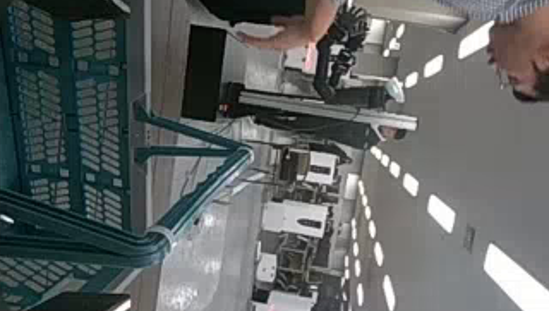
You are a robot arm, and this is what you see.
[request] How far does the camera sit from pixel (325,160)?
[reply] 591.0 cm
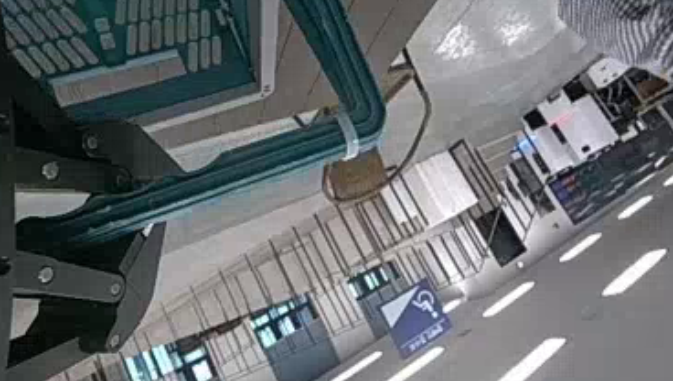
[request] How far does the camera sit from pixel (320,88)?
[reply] 73.2 cm
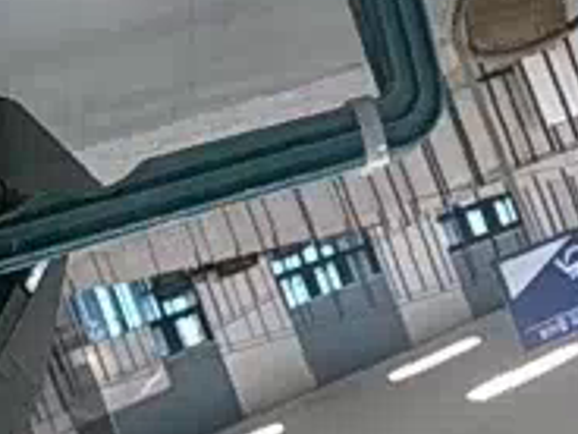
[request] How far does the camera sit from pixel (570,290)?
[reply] 372.4 cm
